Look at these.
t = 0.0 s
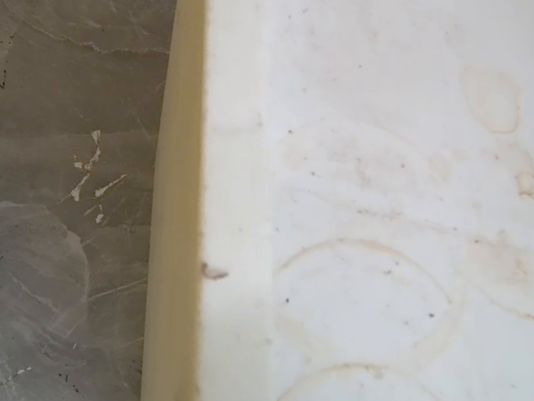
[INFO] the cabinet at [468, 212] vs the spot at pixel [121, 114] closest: the cabinet at [468, 212]
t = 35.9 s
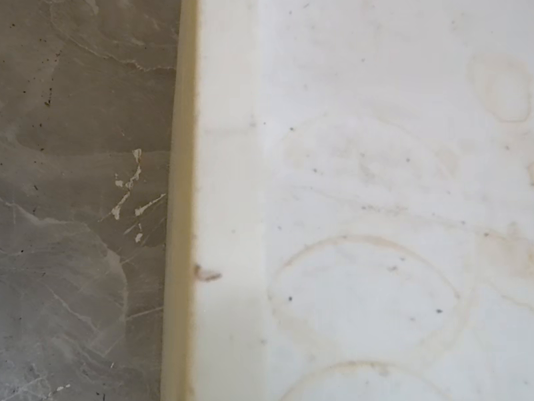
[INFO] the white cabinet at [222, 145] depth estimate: 10 cm
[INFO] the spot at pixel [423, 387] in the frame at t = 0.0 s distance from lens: 13 cm
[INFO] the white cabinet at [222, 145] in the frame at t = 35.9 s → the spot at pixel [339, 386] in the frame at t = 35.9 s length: 7 cm
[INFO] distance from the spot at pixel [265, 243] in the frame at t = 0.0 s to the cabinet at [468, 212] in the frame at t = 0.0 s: 9 cm
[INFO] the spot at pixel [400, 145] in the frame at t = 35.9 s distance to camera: 14 cm
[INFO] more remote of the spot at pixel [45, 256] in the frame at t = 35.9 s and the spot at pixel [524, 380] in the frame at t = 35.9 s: the spot at pixel [45, 256] in the frame at t = 35.9 s
